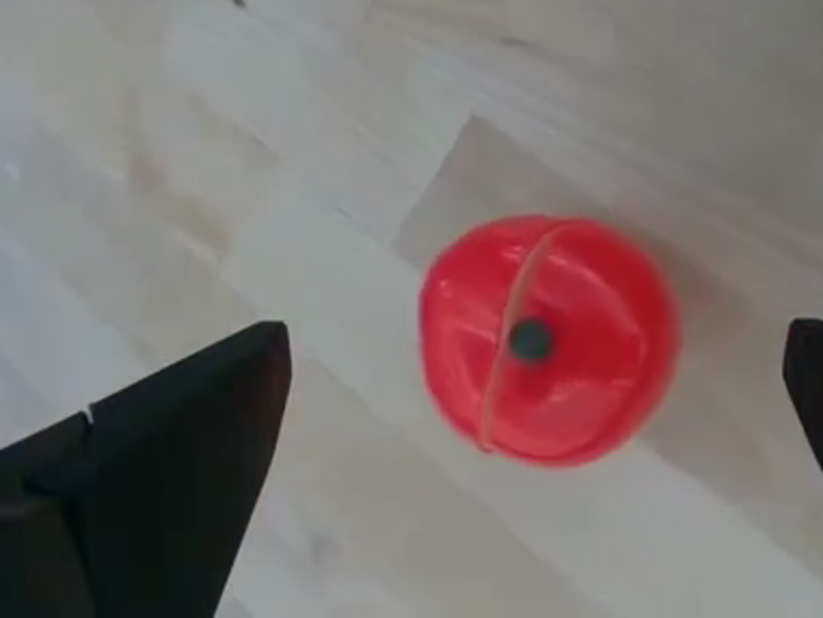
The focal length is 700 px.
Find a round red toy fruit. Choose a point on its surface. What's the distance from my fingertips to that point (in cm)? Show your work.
Where the fingertips would meet: at (545, 359), depth ≈ 11.0 cm
Round red toy fruit: at (549, 312), depth ≈ 13.7 cm
Forward = object depth − fingertip depth = 13.7 − 11.0 = 2.7 cm
Right of the fingertips ≈ 0.3 cm
Down from the fingertips ≈ -0.4 cm
Distance = √(forward² + right² + down²) = √(2.7² + 0.3² + (-0.4)²) = 2.7 cm
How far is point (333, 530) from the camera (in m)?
0.221
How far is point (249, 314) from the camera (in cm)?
23.3
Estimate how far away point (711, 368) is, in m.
0.176
